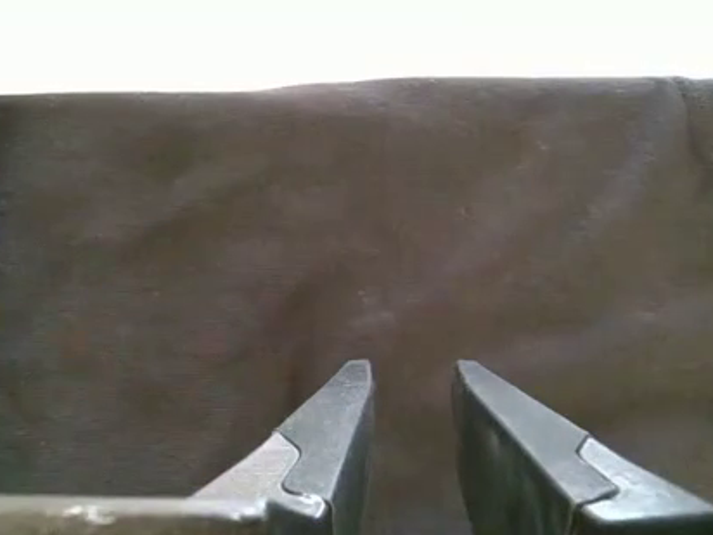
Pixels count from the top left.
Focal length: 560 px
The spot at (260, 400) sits 129 mm from the camera.
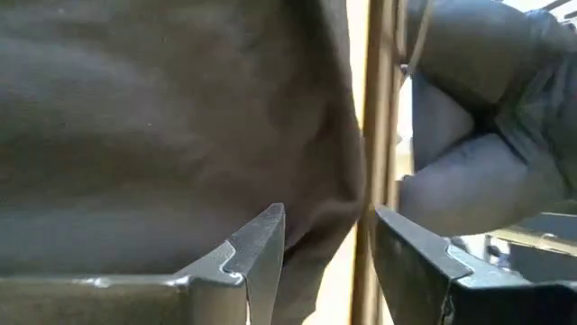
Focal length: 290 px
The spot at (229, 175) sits 146 mm from the camera.
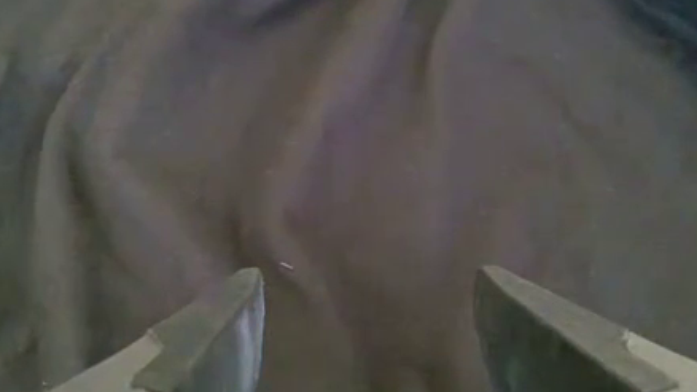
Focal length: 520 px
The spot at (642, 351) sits 69 mm from the camera.
